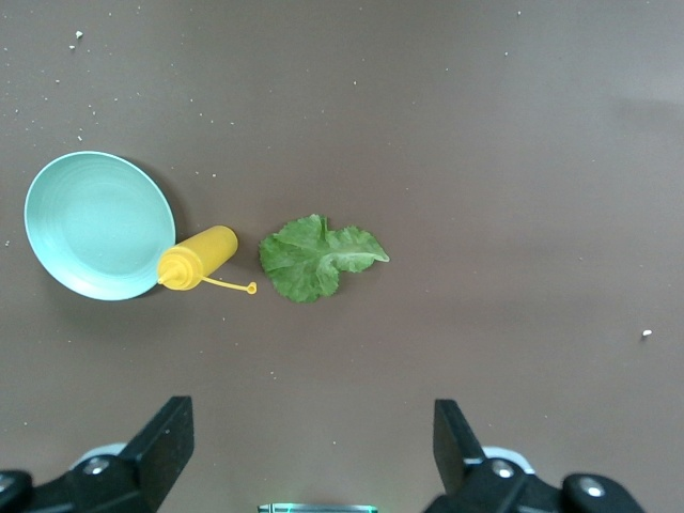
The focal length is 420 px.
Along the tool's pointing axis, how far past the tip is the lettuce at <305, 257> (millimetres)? 394 millimetres.
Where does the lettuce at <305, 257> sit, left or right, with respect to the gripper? Left.
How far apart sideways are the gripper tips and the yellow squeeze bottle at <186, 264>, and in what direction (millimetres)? Left by 146 millimetres.
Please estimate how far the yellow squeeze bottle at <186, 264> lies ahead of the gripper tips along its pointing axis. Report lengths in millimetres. 258 millimetres.
